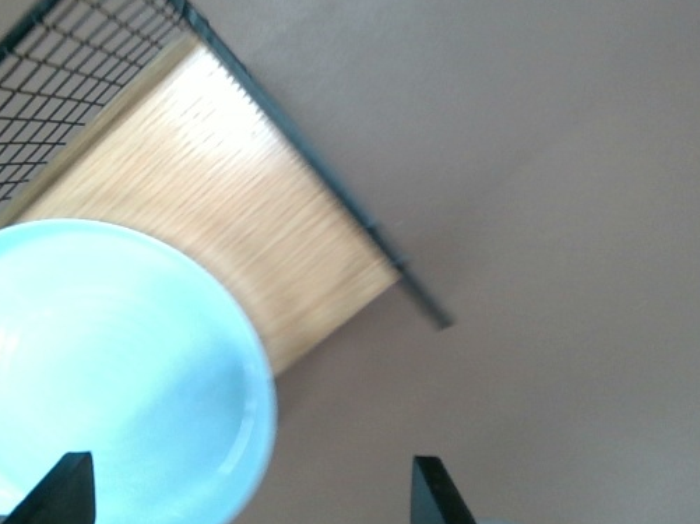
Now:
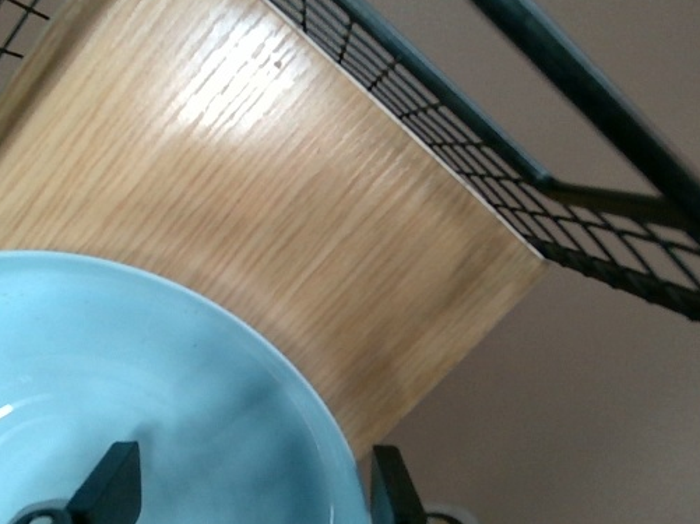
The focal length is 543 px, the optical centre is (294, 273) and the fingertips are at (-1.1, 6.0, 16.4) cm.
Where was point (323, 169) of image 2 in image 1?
[271, 199]
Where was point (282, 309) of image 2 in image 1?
[239, 275]
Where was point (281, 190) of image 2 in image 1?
[245, 207]
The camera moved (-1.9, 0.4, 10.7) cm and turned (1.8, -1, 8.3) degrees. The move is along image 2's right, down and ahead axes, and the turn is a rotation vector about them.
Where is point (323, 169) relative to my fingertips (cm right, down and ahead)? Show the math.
Match in image 1: (271, 199)
Lens distortion: small
Without the rotation = (271, 199) rotated by (-1.8, 1, -8.3) degrees = (271, 220)
Shift in x = 271 - 323 = -52 px
Pixels from centre = 271 - 294 = -23 px
Depth = (focal length × move right - pixels from centre × move ahead) / shift = (543 × (-1.9) - (-23) × 10.7) / (-52) = (-1031.7 - (-246.1)) / (-52) = -785.6 / (-52) = 15.1 cm
Right of the camera = (x - centre x) × depth / focal length = (323 - 294) × 15.1 / 543 = 0.8 cm
Down from the camera = (y - centre y) × depth / focal length = (169 - 273) × 15.1 / 543 = -2.9 cm
From the fingertips = (right, down, depth) - fingertips = (0.8, -2.9, 15.1) - (-1.1, 6.0, 16.4) = (1.9, -8.9, -1.3) cm
If I closed now, would that point be between the fingertips? no
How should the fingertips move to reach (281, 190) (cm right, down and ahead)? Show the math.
Match in image 1: (245, 207)
Lens distortion: small
Without the rotation = (245, 207) rotated by (-1.8, 1, -8.3) degrees = (247, 231)
Shift in y = 231 - 190 = 41 px
Pixels from centre = 231 - 273 = -42 px
Depth = (focal length × move down - pixels from centre × move ahead) / shift = (543 × 0.4 - (-42) × 10.7) / 41 = (217.2 - (-449.4)) / 41 = 666.6 / 41 = 16.3 cm
Right of the camera = (x - centre x) × depth / focal length = (281 - 294) × 16.3 / 543 = -0.4 cm
Down from the camera = (y - centre y) × depth / focal length = (190 - 273) × 16.3 / 543 = -2.5 cm
From the fingertips = (right, down, depth) - fingertips = (-0.4, -2.5, 16.3) - (-1.1, 6.0, 16.4) = (0.7, -8.5, -0.1) cm
If I closed now, would that point be between the fingertips? no
